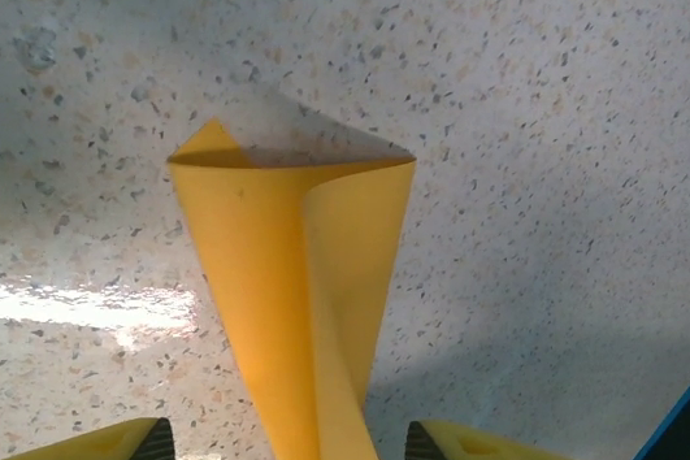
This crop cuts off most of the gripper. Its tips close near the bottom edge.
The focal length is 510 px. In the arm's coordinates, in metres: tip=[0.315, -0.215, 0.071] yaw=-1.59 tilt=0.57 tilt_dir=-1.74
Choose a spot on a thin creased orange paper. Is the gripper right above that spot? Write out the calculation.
Thin creased orange paper: at (298, 242)
Spot straight below the gripper: (172, 286)
Offset right in the image ≈ 0.033 m
Offset up in the image ≈ 0.010 m
Image right, in the arm's axes = (cos(yaw), sin(yaw)) = (cos(-1.59), sin(-1.59)) = (-0.019, -1.000)
Image up, in the arm's axes = (-sin(yaw), cos(yaw)) = (1.000, -0.019)
Move = offset right × image right + offset up × image up = 0.033 × (-0.019, -1.000) + 0.010 × (1.000, -0.019) = (0.009, -0.033) m
New position = tip + move = (0.315, -0.215) + (0.009, -0.033) = (0.324, -0.248) m
Distance to move = √(0.009² + (-0.033)²) = 0.034 m
Lined up (within 0.02 m)? 0.034 ≥ 0.02, so no
